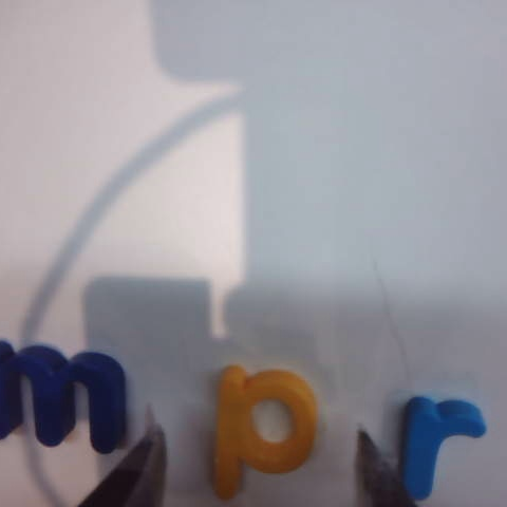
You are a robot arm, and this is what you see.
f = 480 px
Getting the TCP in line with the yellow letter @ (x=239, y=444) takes 0.2 inches left and 0.5 inches down.
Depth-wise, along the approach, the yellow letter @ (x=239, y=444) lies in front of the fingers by 0.3 inches.
